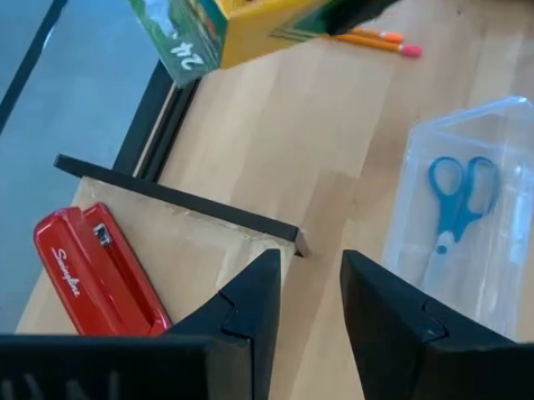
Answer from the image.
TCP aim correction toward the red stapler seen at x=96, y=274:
13.1 cm to the left, then 7.0 cm down
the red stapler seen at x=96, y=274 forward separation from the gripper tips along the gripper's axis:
11.2 cm
